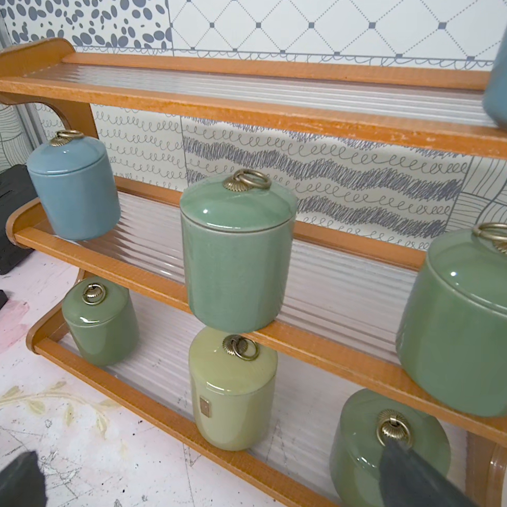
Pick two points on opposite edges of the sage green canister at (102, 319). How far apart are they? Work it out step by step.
True span ≈ 7.1 cm
Opposite edges: (70, 333), (133, 307)
Span in the image = √((133 - 70)² + (333 - 307)²) = 68 px
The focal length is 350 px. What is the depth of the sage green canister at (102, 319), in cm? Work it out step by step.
Distance from the camera = focal length · true span / span in the image = 350 · 7.1 / 68 = 36.5 cm
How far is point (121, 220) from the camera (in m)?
0.394
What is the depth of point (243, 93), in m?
0.244
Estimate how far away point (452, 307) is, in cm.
18.0
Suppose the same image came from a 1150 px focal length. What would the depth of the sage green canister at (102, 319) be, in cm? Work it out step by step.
Distance from the camera = focal length · true span / span in the image = 1150 · 7.1 / 68 = 120.1 cm
